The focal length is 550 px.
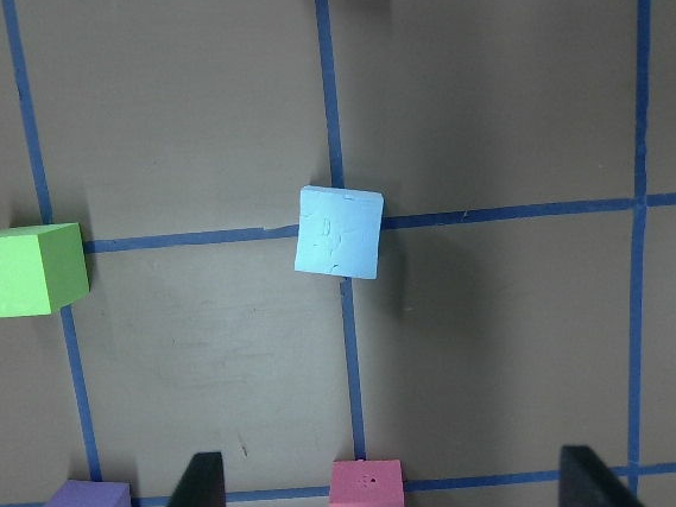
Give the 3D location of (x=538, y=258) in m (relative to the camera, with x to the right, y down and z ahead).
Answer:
(0.163, 0.004, 0.446)

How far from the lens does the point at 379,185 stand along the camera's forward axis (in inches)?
17.33

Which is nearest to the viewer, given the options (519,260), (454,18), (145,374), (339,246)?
(339,246)

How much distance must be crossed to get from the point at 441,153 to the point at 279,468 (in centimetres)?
30.6

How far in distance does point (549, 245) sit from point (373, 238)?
0.157 meters

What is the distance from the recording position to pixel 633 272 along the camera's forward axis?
446mm

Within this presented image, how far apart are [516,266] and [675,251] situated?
128 millimetres

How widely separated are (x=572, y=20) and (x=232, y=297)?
342 millimetres

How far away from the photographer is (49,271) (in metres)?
0.406

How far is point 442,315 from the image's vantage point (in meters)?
0.457

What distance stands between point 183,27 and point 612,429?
48.3 cm

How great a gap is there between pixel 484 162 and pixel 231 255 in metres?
0.217

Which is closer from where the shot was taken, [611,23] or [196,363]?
[611,23]

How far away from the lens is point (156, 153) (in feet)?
1.448

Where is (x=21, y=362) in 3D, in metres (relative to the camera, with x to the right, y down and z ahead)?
(-0.273, 0.095, 0.477)

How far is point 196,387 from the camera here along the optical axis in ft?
1.563

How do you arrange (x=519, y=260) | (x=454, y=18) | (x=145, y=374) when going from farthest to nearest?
1. (x=145, y=374)
2. (x=519, y=260)
3. (x=454, y=18)

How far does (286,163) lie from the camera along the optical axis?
1.442ft

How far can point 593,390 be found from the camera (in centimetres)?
46.5

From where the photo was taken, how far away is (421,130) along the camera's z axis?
43.2cm

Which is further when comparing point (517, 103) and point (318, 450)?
point (318, 450)

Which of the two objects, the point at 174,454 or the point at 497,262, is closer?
the point at 497,262

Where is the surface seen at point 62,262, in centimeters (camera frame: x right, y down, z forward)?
(-21.0, 0.7, 42.3)
